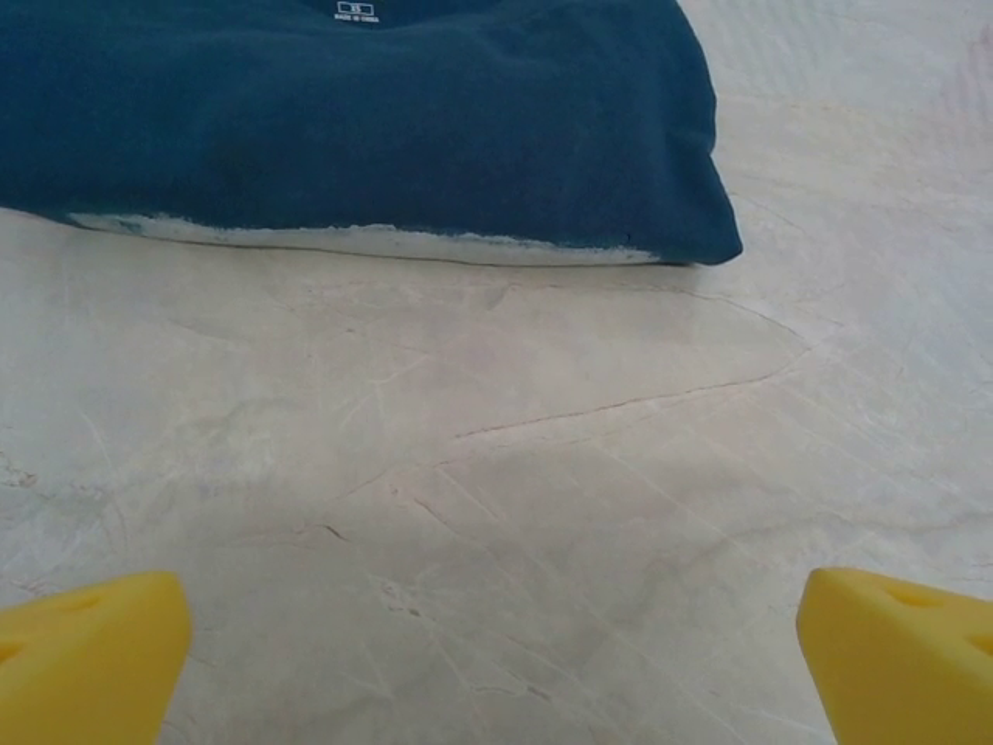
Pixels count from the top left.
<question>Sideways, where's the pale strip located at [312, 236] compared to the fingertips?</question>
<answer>Approximately 2.1in left.</answer>
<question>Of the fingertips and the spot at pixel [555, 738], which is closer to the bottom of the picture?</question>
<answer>The spot at pixel [555, 738] is nearer the bottom of the picture than the fingertips.</answer>
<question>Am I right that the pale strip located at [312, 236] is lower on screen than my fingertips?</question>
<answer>No.</answer>
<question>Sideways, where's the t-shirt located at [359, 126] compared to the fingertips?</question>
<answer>Approximately 1.5in left.</answer>
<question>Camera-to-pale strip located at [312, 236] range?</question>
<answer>The depth is 7.4in.</answer>
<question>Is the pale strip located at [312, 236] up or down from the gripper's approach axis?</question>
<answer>You'd move up.</answer>
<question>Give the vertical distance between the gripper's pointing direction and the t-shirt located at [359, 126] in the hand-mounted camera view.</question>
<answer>Jog 2.4in up.</answer>
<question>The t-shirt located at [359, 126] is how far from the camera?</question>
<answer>6.8in from the camera.</answer>
